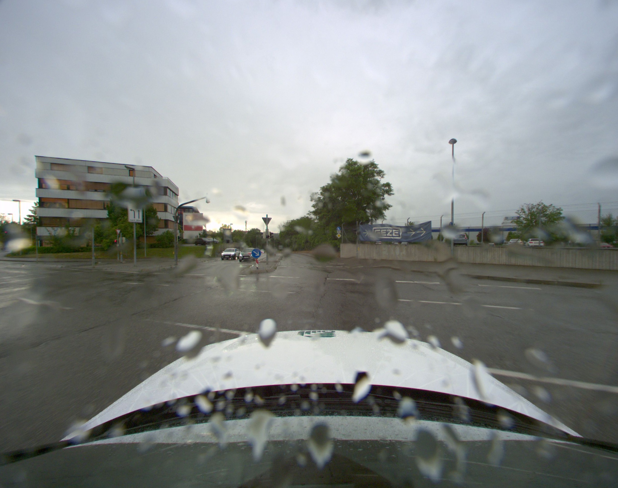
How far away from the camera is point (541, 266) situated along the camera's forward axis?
1185cm

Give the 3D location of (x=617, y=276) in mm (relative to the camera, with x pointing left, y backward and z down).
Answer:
(-11700, -8882, 1273)

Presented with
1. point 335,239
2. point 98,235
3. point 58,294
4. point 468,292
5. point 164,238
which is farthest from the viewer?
point 164,238

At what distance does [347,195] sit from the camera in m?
29.6

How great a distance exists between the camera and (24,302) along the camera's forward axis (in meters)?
7.24

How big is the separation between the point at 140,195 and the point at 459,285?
46.1 meters

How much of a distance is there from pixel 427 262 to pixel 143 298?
50.4 ft

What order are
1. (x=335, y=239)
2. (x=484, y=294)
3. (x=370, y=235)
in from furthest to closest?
(x=335, y=239), (x=370, y=235), (x=484, y=294)

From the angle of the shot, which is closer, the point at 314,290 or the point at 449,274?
the point at 314,290

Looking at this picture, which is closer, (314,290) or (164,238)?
(314,290)

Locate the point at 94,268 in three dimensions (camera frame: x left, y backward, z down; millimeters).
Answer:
(17881, -18856, 2064)

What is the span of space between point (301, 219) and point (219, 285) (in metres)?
70.8

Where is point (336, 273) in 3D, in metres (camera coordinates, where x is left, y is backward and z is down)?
(-1.21, -12.30, 1.60)

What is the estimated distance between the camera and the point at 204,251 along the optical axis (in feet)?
140

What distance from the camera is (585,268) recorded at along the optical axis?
10835 millimetres

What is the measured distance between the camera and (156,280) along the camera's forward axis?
38.0 ft

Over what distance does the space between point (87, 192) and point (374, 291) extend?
179 feet

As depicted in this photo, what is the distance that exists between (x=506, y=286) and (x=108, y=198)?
56.1m

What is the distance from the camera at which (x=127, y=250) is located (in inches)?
1383

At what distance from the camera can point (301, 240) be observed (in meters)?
65.5

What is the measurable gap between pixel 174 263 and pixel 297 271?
15.3 m

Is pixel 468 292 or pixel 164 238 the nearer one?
pixel 468 292

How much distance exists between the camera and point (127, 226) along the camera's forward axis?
33805 millimetres
